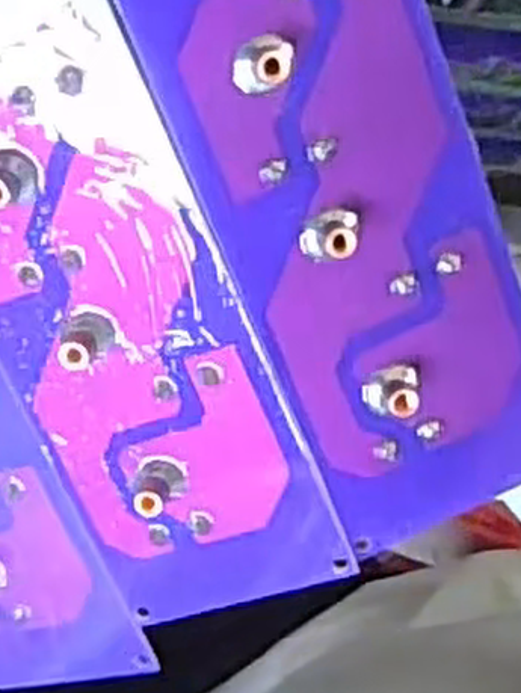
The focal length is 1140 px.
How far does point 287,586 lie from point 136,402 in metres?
0.052

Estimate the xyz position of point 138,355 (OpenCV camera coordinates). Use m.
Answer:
(-0.025, 0.002, 0.231)

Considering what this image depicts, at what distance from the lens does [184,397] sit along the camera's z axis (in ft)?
0.766

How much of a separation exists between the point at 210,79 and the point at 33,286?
55 mm

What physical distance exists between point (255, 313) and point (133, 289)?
2.5 cm

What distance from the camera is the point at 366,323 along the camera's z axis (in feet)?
0.753

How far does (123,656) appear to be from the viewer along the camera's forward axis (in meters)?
0.266

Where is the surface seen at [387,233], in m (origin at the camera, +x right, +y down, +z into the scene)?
(0.025, -0.023, 0.226)

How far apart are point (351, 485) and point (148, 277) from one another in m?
0.061

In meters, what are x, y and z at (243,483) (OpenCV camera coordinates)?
(-0.003, 0.029, 0.239)

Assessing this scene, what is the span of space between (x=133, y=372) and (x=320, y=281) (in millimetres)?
43

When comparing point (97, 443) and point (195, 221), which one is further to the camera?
point (97, 443)

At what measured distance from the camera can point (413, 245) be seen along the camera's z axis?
227 millimetres

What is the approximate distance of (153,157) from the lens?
214mm

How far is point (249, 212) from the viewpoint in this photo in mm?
218

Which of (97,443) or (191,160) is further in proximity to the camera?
(97,443)

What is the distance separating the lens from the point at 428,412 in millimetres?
237

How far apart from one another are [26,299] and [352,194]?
0.069 m

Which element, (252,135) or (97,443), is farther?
(97,443)

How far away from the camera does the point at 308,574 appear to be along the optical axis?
0.244m

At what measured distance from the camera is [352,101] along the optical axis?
0.217 meters
